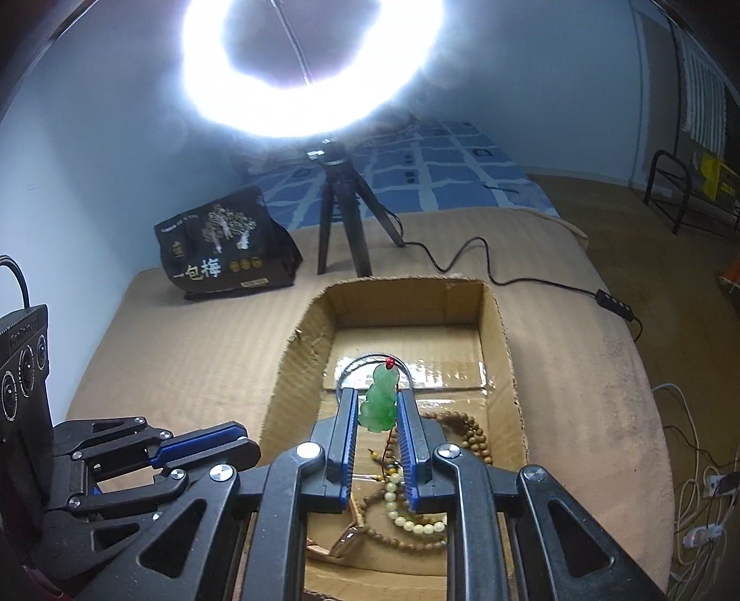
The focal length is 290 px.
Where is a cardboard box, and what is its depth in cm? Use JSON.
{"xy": [445, 328], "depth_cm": 29.1}
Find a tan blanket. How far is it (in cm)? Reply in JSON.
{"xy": [186, 366], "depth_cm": 33.7}
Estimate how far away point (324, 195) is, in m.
0.311
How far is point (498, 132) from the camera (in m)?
1.173
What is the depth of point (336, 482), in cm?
7.1
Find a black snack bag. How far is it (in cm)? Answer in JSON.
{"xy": [227, 245], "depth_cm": 36.7}
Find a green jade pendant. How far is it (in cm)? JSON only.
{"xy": [379, 407], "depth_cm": 12.8}
